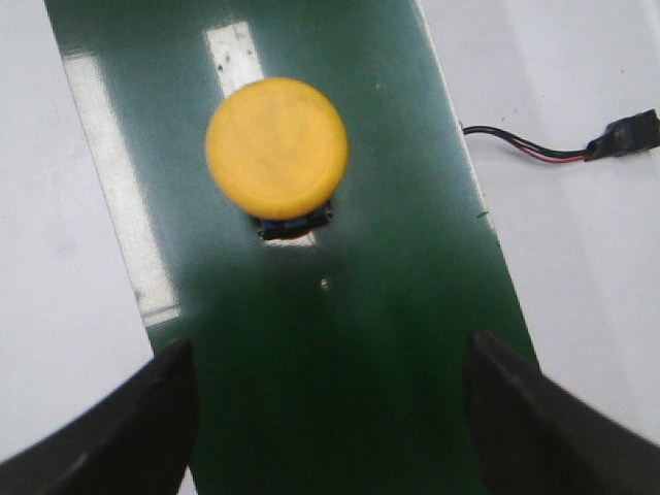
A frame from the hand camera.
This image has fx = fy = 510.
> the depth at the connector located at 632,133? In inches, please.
10.9 inches
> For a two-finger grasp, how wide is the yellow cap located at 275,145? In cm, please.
3.9 centimetres
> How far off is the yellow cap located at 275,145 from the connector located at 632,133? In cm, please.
22.9 centimetres
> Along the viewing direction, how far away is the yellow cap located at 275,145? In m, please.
0.140 metres
